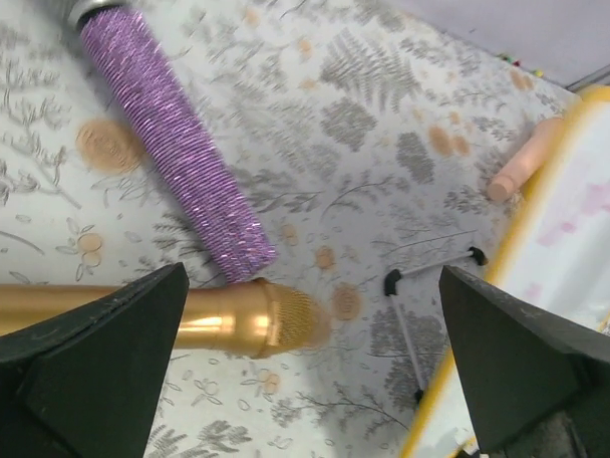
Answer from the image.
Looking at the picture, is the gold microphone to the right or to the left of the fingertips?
left
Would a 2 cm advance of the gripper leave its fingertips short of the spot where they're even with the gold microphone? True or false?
true
